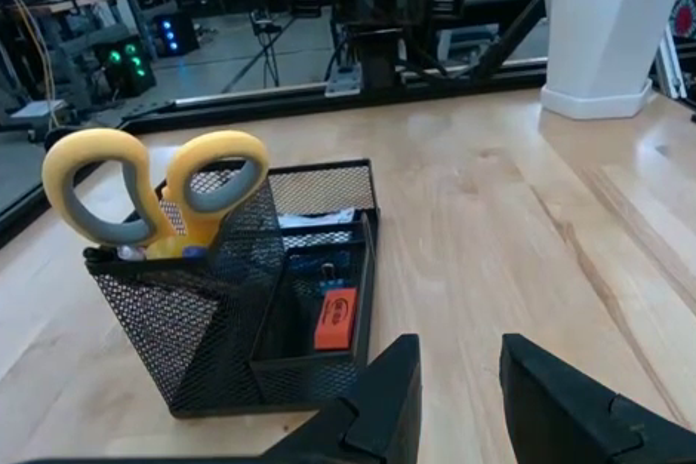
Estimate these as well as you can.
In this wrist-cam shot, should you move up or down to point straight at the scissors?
up
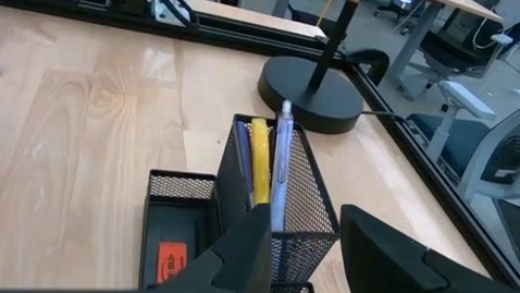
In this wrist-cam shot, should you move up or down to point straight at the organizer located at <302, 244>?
down
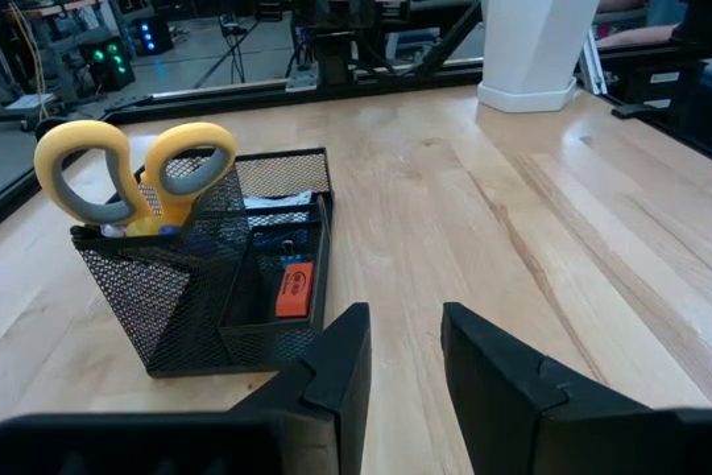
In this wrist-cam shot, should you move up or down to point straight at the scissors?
up
